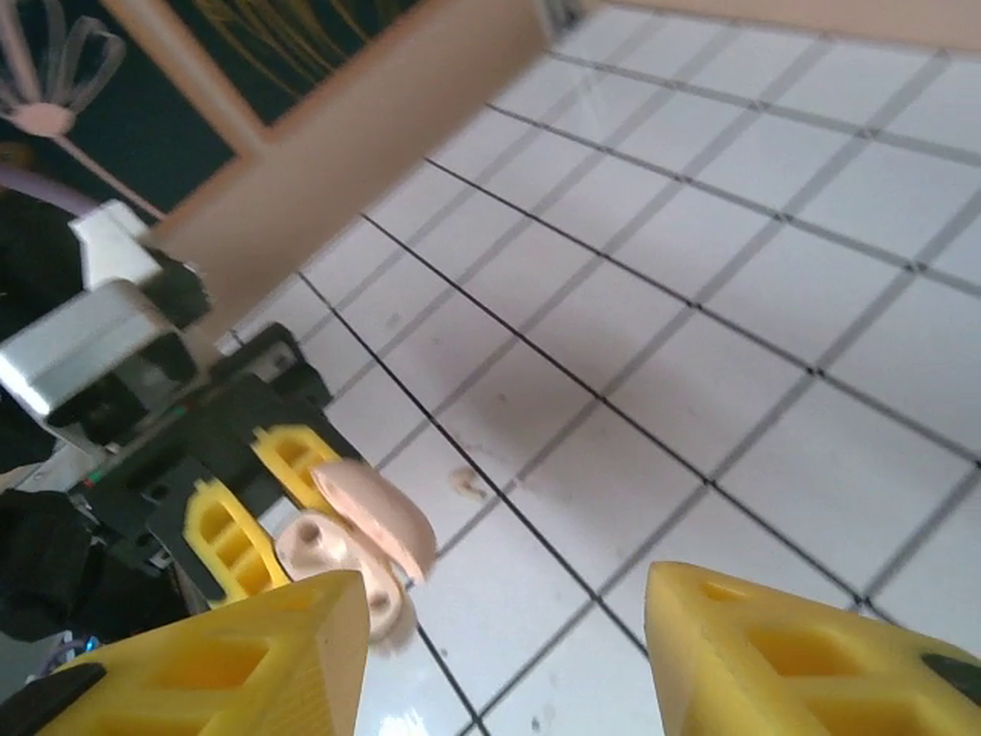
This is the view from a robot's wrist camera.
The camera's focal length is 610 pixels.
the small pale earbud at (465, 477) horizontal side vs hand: Left
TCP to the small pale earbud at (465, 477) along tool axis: 302mm
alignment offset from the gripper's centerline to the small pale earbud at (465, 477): 22mm to the left and 198mm down
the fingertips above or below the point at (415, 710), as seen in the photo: Above
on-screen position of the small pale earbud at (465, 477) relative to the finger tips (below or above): Above
